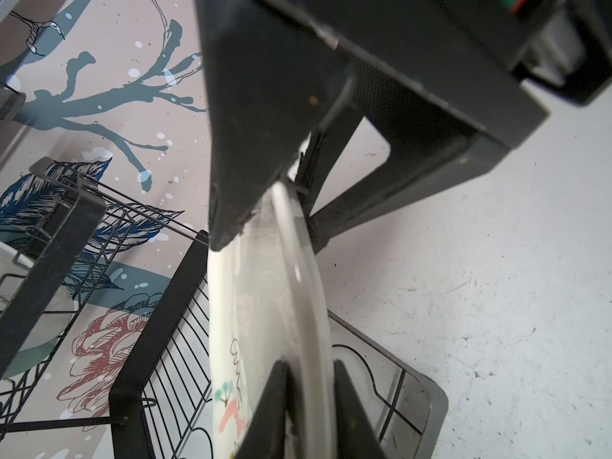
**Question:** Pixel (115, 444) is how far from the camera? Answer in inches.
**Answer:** 13.7 in from the camera.

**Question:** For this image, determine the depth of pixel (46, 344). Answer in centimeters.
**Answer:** Looks like 21.8 cm.

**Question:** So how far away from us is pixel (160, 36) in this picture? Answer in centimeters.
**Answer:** That's 51.7 cm.

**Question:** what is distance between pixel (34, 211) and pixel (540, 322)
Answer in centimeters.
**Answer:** About 68.8 cm apart.

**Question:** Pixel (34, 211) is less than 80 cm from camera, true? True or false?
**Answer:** true

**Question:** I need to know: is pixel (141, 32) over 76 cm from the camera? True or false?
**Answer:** false

